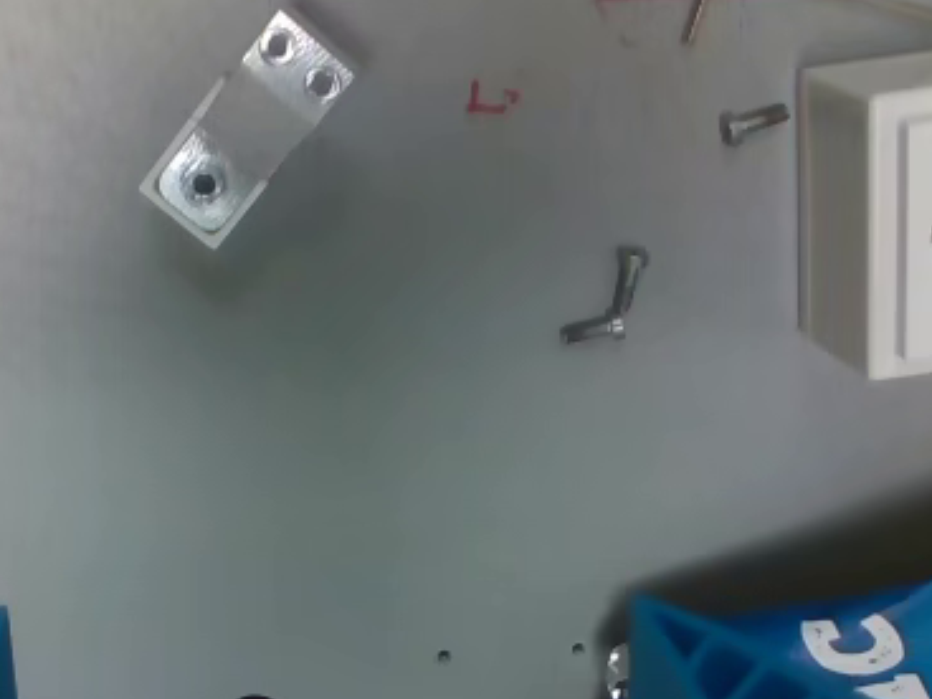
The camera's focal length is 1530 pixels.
The way the small bent bolt must go, vertically in the frame, to land at the short screw is up.
To reach the small bent bolt, the small aluminium block at (244, 125) would have to move horizontally in the image, toward the right.
Moving the small aluminium block at (244, 125) over to the short screw requires a horizontal shift in the frame to the right.
